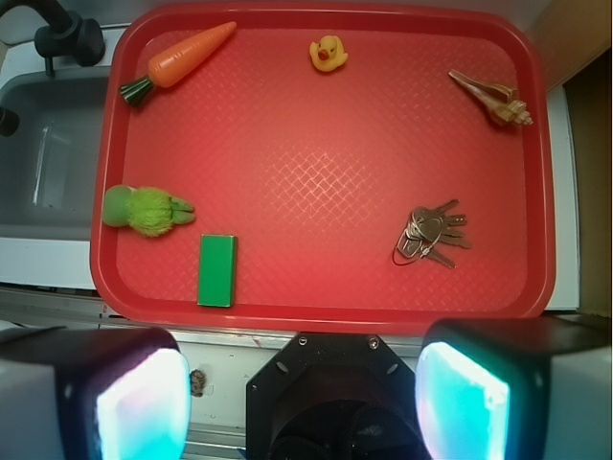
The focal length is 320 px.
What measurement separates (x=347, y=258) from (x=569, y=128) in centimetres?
26.1

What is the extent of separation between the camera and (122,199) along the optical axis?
0.28m

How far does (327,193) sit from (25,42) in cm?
40.5

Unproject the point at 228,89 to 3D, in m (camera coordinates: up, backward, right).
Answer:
(0.142, -0.305, -0.061)

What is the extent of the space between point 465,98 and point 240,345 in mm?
321

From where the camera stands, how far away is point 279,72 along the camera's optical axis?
0.31 m

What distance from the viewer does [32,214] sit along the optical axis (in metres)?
0.32

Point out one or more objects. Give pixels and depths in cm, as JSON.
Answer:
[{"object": "silver keys", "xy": [433, 235], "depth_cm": 28.4}, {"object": "red tray", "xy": [317, 301], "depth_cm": 28.5}, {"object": "green block", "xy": [216, 270], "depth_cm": 27.6}, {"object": "tan seashell", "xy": [491, 99], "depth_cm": 28.8}]

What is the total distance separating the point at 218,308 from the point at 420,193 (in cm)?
21.3

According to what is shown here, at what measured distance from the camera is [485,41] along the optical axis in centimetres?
30.4

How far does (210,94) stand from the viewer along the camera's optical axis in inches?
12.03

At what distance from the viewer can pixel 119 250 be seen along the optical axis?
29.3 centimetres

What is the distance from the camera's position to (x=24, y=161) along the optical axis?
1.055 ft

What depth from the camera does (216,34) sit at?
0.30m

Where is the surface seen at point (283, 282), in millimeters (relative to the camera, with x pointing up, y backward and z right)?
(-43, -286, -7)
